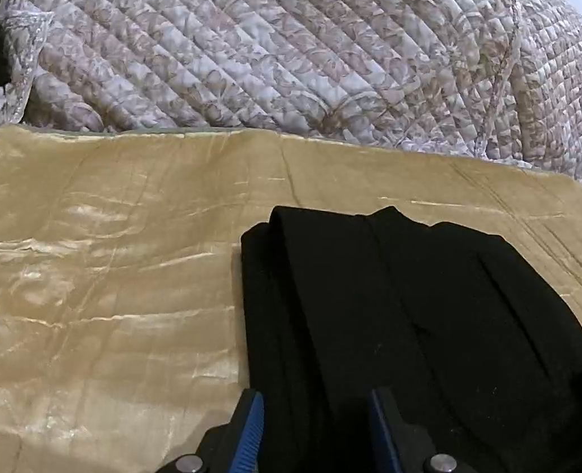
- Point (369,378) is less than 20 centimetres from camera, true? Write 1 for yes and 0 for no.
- 1
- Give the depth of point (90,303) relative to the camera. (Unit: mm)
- 181 millimetres.
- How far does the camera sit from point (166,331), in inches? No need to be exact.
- Around 7 inches.
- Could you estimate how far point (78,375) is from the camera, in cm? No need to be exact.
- 13 centimetres or so.
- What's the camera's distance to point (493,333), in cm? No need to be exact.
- That's 15 centimetres.
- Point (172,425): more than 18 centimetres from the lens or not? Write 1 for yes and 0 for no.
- 0
